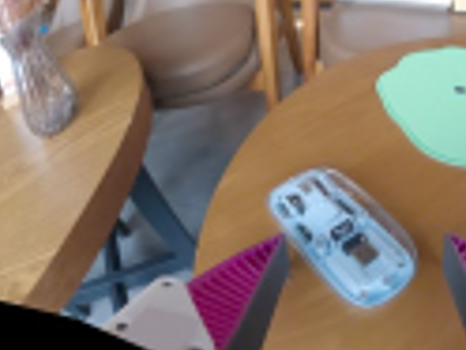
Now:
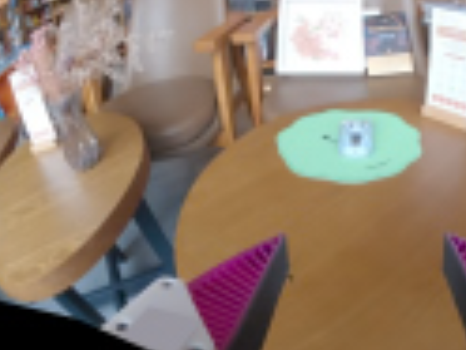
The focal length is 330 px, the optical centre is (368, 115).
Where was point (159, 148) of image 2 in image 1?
[169, 94]
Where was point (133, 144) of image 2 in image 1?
[127, 91]
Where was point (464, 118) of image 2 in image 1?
out of view
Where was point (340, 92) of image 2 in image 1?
[425, 26]
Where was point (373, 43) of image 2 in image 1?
out of view
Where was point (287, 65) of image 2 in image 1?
out of view
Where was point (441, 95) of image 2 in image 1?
out of view
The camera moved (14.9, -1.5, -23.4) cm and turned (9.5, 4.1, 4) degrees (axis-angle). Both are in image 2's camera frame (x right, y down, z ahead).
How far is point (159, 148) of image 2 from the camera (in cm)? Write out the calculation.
In image 1: (169, 94)
Lens distortion: too large to triangulate
Depth ~ 78.9 cm
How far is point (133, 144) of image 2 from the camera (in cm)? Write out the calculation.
In image 1: (127, 91)
Lens distortion: too large to triangulate
Depth ~ 55.0 cm
